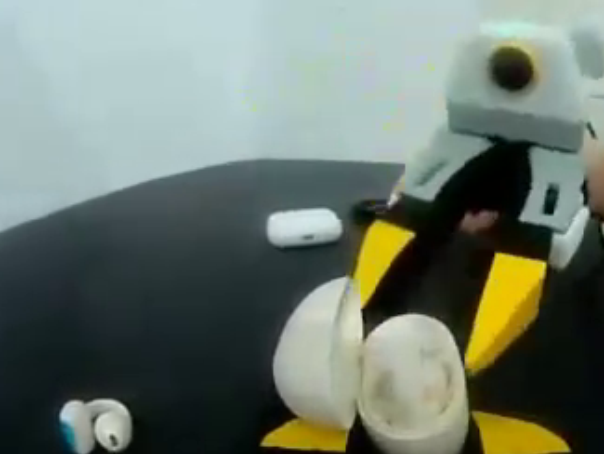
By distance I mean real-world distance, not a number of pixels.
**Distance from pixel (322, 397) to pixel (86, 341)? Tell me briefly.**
The 3D distance between pixel (86, 341) and pixel (322, 397) comes to 169 millimetres.

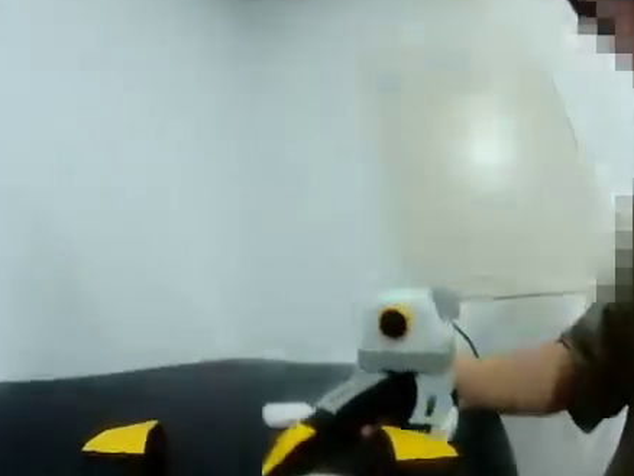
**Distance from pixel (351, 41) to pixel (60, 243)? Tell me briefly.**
The 3D distance between pixel (60, 243) and pixel (351, 41) comes to 1057 millimetres.

